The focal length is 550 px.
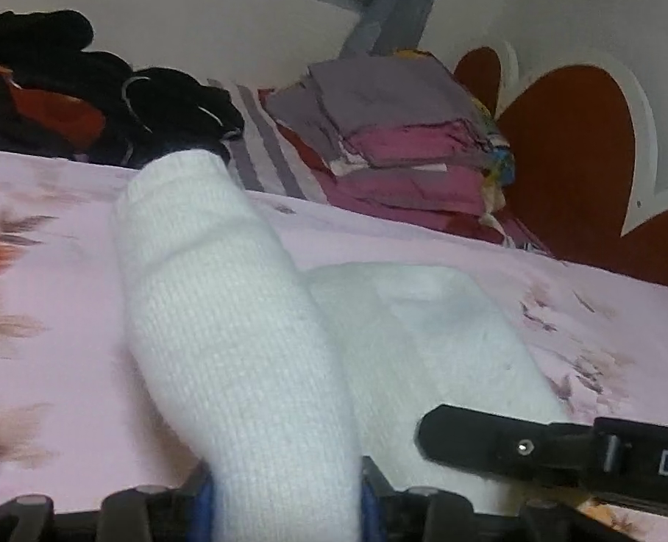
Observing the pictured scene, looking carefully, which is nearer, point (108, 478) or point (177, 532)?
point (177, 532)

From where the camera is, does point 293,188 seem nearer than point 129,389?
No

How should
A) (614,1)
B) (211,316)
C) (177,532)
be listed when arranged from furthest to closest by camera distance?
1. (614,1)
2. (211,316)
3. (177,532)

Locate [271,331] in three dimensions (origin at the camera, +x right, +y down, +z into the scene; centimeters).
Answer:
(-1.8, 1.7, 15.5)

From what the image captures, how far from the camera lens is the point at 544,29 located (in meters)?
1.69

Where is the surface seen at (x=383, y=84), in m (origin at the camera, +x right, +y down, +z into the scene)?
(0.156, -0.569, 1.595)

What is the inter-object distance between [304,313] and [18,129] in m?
0.96

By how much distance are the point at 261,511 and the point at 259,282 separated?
71 mm

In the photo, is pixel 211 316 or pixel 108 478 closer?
pixel 211 316

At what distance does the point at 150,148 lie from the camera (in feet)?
3.53

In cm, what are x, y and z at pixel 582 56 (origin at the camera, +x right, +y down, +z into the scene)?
(75.2, -65.9, 144.5)

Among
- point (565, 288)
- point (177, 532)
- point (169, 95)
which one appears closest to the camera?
point (177, 532)

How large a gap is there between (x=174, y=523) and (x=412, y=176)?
1367mm

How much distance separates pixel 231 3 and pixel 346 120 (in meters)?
0.64

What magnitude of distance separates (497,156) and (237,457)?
1530 mm

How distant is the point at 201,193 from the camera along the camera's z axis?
0.20 m

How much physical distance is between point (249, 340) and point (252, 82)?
186.5 cm

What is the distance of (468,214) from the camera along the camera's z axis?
56.67 inches

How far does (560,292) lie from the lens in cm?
66.7

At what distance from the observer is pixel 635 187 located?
126.8cm

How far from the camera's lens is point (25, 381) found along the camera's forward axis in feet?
0.86

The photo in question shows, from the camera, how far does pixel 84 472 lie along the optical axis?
237 mm

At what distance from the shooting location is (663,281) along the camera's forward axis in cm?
115.4
